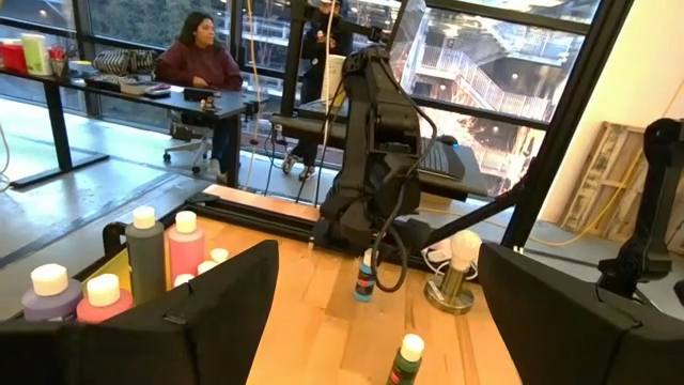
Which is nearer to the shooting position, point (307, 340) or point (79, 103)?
point (307, 340)

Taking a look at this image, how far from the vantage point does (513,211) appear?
0.700 m

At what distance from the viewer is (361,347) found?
549 millimetres

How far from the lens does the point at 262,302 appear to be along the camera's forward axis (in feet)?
0.305

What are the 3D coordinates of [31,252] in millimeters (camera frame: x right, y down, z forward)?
(-1651, 299, 1801)

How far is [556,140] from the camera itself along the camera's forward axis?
0.615 m

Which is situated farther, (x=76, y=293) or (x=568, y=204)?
(x=568, y=204)

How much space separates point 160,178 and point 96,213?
681mm

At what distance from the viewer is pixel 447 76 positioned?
3.349 metres

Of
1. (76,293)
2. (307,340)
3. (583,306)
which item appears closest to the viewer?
(583,306)

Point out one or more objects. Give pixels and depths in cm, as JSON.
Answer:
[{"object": "person", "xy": [198, 54], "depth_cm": 270.4}]

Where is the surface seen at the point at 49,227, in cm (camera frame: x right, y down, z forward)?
(-174.5, 18.4, 201.9)

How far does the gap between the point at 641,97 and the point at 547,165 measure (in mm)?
3215

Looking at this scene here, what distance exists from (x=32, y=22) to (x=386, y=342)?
4.752 meters

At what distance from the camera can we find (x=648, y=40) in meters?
2.749

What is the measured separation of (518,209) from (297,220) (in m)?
0.493

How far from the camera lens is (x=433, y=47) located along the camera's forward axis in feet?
10.738

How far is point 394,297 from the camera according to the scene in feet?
2.203
